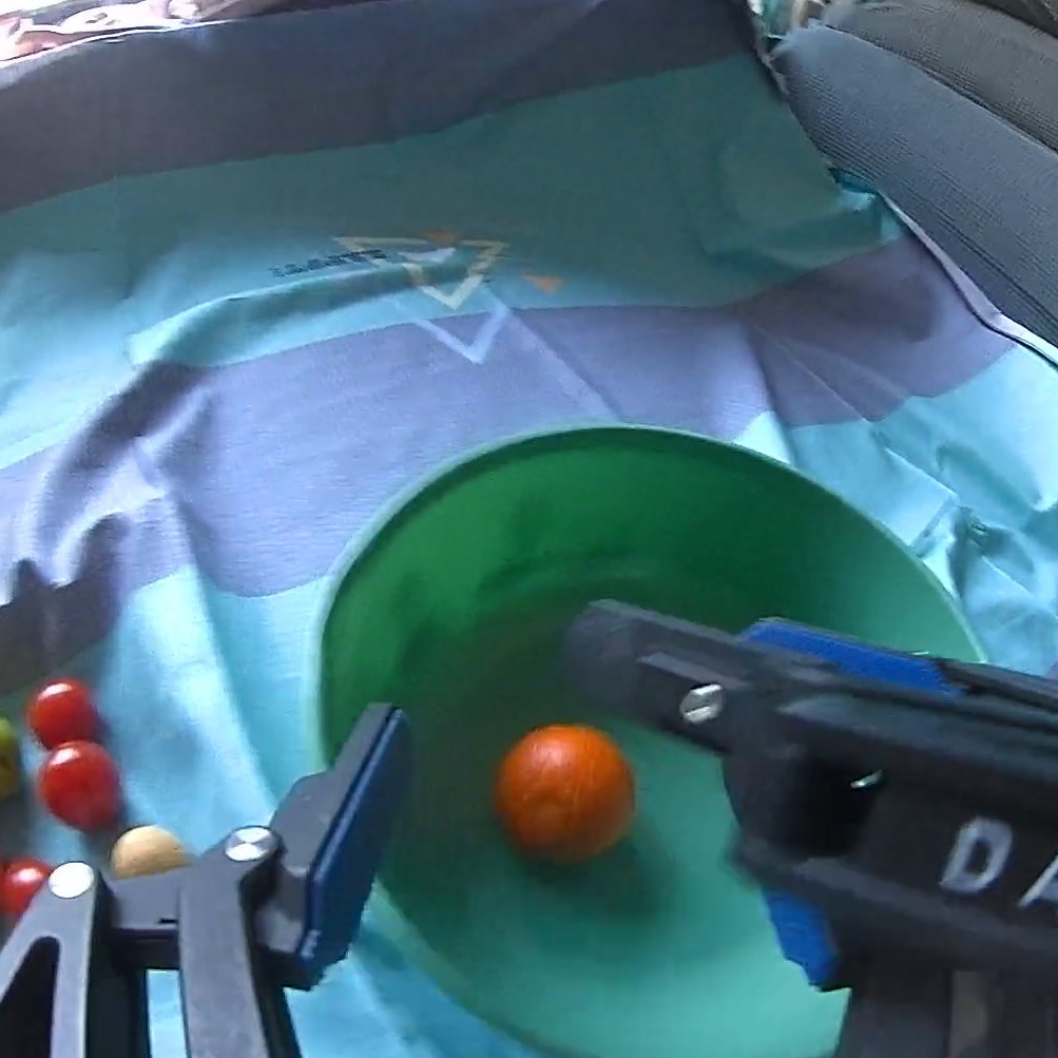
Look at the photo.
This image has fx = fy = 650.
**Question:** Please report the distance between the lens and the orange. (Unit: cm)
**Answer:** 16.7 cm

**Question:** What's the distance to the green bowl from the camera position? (Unit: cm)
**Answer:** 22.0 cm

**Question:** Would the orange make it through a 6.9 cm-wide passage? True or false?
**Answer:** true

**Question:** The orange at (565, 791) to the grey sofa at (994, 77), how far? (Unit: cm)
**Answer:** 90.8 cm

